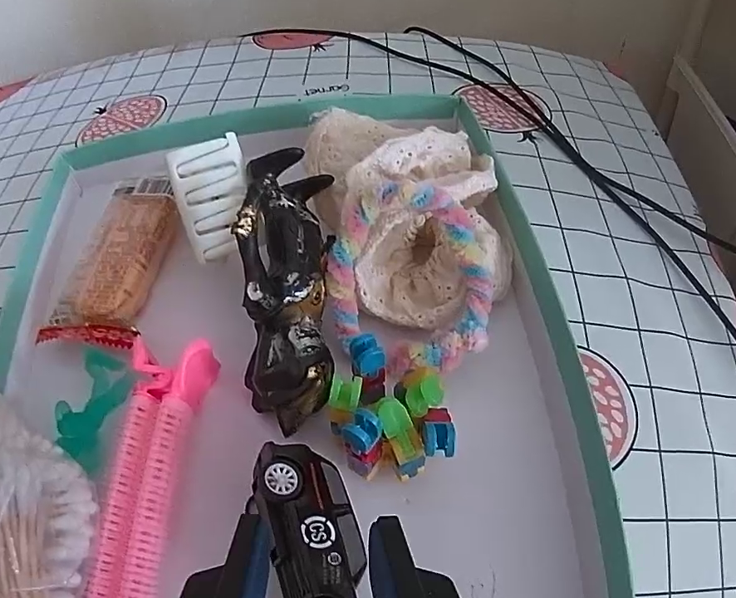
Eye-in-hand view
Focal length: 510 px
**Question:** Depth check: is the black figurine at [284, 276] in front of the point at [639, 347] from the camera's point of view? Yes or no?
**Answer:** Yes

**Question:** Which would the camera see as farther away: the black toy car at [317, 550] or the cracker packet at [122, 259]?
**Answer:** Looks like the cracker packet.

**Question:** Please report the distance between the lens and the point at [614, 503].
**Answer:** Close to 14.1 centimetres.

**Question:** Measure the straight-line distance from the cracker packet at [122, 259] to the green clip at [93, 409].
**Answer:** It's about 6.9 centimetres.

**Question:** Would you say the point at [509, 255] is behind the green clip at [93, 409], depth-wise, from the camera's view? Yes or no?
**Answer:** Yes

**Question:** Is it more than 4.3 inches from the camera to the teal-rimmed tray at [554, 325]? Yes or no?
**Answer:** Yes

